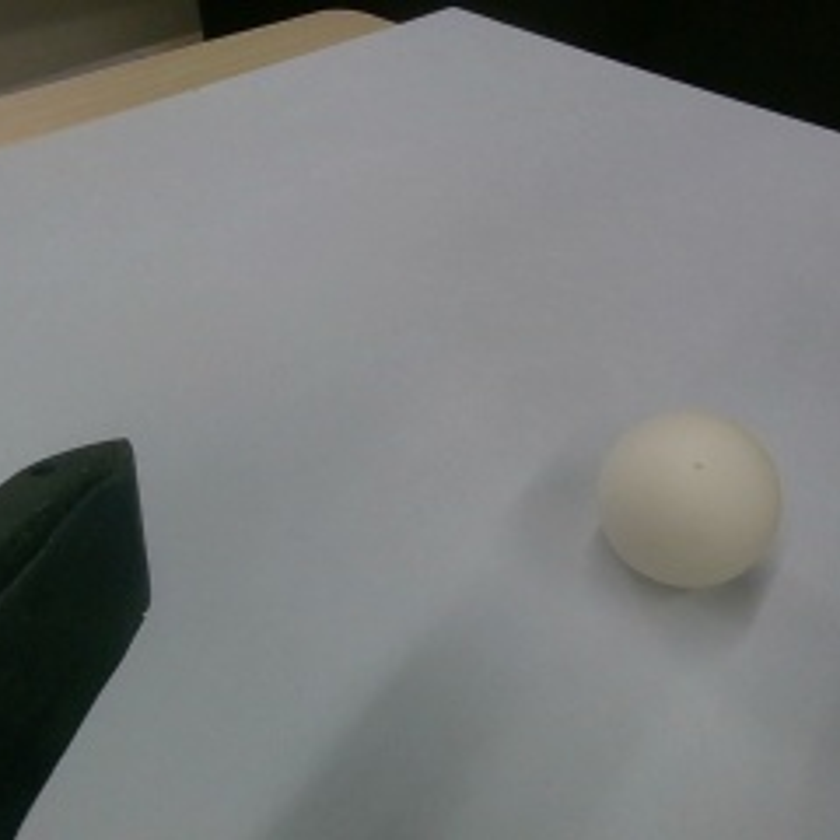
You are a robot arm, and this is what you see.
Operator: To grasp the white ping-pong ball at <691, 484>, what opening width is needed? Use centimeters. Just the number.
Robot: 3.7
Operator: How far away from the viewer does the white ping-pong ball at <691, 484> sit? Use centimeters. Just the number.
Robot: 15.7
